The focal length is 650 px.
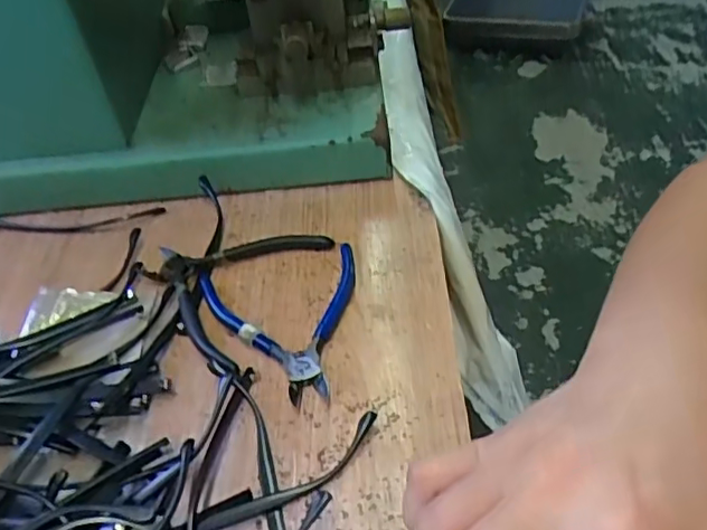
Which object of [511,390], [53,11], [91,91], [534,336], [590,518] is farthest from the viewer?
[534,336]

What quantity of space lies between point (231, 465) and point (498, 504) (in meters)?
0.18

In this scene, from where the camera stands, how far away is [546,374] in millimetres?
1225

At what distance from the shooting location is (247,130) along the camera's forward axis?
1.647 feet

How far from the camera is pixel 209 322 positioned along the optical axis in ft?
1.37

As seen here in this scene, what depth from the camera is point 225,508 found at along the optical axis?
0.32 metres

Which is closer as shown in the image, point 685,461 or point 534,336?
point 685,461

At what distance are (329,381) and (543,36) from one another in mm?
2250

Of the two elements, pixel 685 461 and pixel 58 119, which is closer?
pixel 685 461

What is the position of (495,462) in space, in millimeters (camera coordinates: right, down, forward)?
(47, 66, 217)

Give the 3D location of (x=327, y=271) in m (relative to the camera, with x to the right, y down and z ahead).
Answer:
(-0.018, 0.004, 0.443)

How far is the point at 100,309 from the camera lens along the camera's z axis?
1.405ft

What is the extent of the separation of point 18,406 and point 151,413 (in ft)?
0.23

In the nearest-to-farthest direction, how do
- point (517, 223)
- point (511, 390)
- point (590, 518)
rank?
point (590, 518) → point (511, 390) → point (517, 223)

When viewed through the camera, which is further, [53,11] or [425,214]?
[425,214]

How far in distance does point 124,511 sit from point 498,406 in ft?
0.96

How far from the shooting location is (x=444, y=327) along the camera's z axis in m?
0.40

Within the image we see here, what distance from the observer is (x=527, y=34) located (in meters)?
2.37

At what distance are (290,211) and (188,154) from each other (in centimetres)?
8.8

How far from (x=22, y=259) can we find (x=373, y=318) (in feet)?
0.90

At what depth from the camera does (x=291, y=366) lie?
376 millimetres

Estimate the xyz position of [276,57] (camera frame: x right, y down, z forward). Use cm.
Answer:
(-5.8, -15.8, 49.4)

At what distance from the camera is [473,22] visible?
2.29 meters
